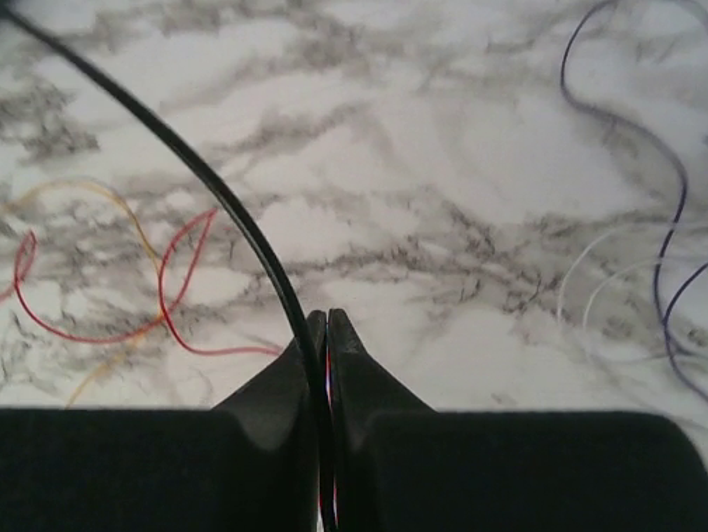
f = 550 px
Depth estimate for the surface at 407,114, please. -> Approximately 35.2 cm.
Which has the larger depth value, the surface at 412,90 or the surface at 101,0? -> The surface at 101,0.
From where this photo was taken, how far away is the surface at 316,212? -> Approximately 34.9 cm.
For the log: distance between the surface at 316,212 and the surface at 433,139? -> Approximately 8.7 cm.
How long would a straight line from the surface at 407,114 to the surface at 103,320 be? -> Approximately 24.2 cm.
Please tell me the depth of the surface at 103,320 as seen from the camera. -> Approximately 36.2 cm.
